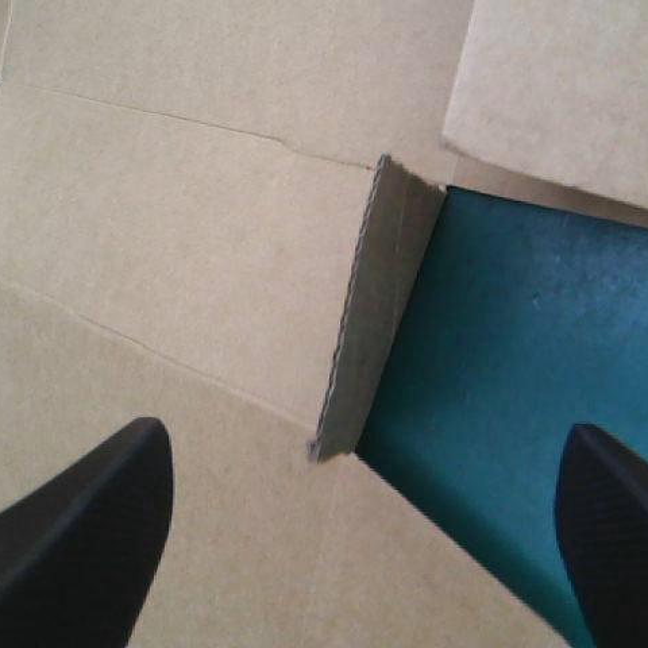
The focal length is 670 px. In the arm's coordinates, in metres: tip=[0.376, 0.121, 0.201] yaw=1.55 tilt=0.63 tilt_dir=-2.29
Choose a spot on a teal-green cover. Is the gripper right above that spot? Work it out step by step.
Teal-green cover: pixel (575, 339)
Spot straight below the gripper: (531, 398)
Error right in the picture: about 0.015 m
Error up in the picture: about 0.021 m
Picture right, in the arm's axes = (cos(yaw), sin(yaw)) = (cos(1.55), sin(1.55)) = (0.021, 1.000)
Picture up, in the arm's axes = (-sin(yaw), cos(yaw)) = (-1.000, 0.021)
Move = error right * picture right + error up * picture up = 0.015 * (0.021, 1.000) + 0.021 * (-1.000, 0.021) = (-0.021, 0.015) m
Goal = tip + move = (0.376, 0.121) + (-0.021, 0.015) = (0.355, 0.136) m
Length of the move = sqrt((-0.021)^2 + 0.015^2) = 0.026 m
Lined up (within 0.02 m)? 0.026 >= 0.02, so no
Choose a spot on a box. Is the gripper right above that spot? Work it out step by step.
Box: pixel (170, 230)
Spot straight below the gripper: (531, 398)
Error right in the picture: about -0.165 m
Error up in the picture: about 0.064 m
Picture right, in the arm's axes = (cos(yaw), sin(yaw)) = (cos(1.55), sin(1.55)) = (0.021, 1.000)
Picture up, in the arm's axes = (-sin(yaw), cos(yaw)) = (-1.000, 0.021)
Move = error right * picture right + error up * picture up = -0.165 * (0.021, 1.000) + 0.064 * (-1.000, 0.021) = (-0.067, -0.164) m
Goal = tip + move = (0.376, 0.121) + (-0.067, -0.164) = (0.309, -0.043) m
Length of the move = sqrt((-0.067)^2 + (-0.164)^2) = 0.177 m
Lined up (within 0.02 m)? 0.177 >= 0.02, so no
